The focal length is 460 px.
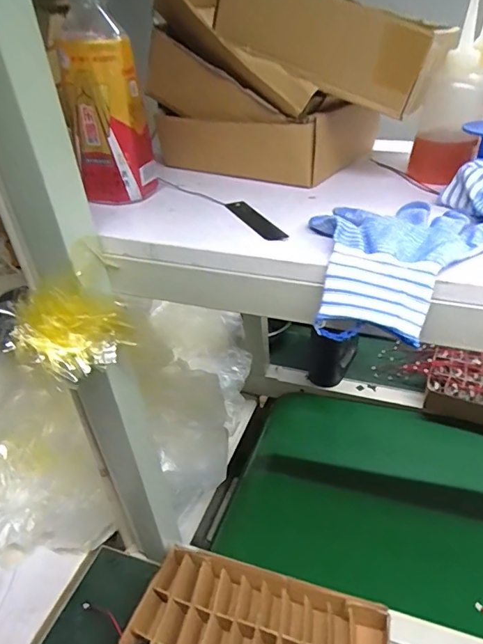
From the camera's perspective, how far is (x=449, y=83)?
46.6 cm

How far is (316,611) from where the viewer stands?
23.79 inches

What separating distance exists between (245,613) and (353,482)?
0.985 ft

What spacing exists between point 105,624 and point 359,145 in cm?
70.4

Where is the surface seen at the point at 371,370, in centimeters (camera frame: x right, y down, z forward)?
(29.7, 11.2, 104.2)

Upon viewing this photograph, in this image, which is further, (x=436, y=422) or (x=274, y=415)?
(x=274, y=415)

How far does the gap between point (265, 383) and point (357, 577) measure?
42.5 centimetres

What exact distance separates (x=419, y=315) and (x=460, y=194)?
0.165m

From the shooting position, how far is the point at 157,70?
0.524 metres

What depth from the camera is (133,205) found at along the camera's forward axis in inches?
18.82

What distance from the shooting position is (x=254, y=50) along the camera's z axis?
45.1 cm

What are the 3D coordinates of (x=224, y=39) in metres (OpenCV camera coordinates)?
(-0.016, -0.263, 0.454)

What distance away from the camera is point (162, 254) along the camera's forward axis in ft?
1.319

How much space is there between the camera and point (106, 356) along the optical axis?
1.357 feet

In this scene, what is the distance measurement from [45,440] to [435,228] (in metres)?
0.636

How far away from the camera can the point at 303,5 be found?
0.432 metres

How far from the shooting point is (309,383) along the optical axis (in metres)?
1.002

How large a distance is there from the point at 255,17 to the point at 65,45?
0.582ft

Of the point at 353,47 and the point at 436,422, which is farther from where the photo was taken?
the point at 436,422

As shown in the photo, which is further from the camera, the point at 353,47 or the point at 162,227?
the point at 162,227

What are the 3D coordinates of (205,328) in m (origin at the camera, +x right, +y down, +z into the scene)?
(-0.078, 0.017, 1.016)

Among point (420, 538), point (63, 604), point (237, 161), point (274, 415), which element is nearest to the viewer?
point (237, 161)

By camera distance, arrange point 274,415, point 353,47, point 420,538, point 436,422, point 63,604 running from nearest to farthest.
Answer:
1. point 353,47
2. point 63,604
3. point 420,538
4. point 436,422
5. point 274,415
